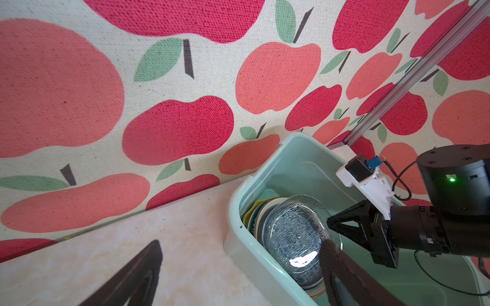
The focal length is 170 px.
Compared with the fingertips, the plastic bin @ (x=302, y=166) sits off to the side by 14.6 centimeters right.
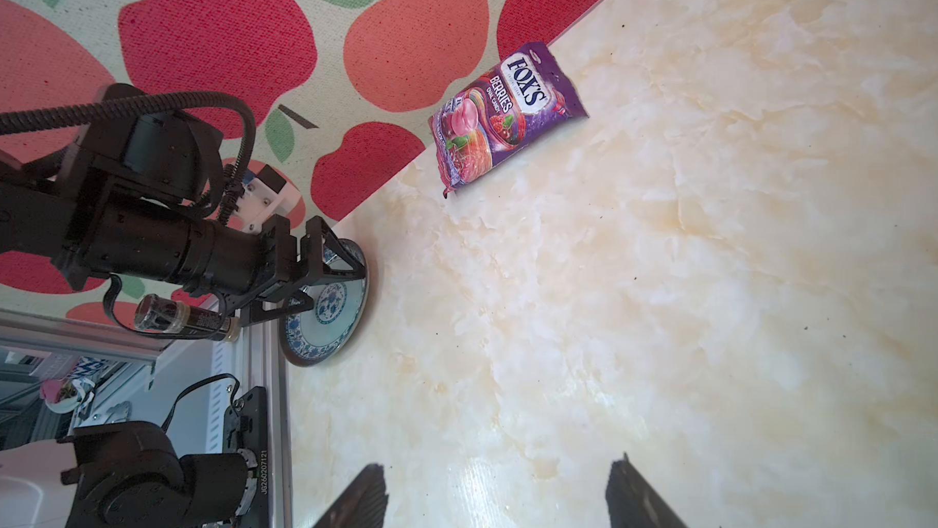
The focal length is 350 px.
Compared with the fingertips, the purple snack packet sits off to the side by 3.1 centimeters right.
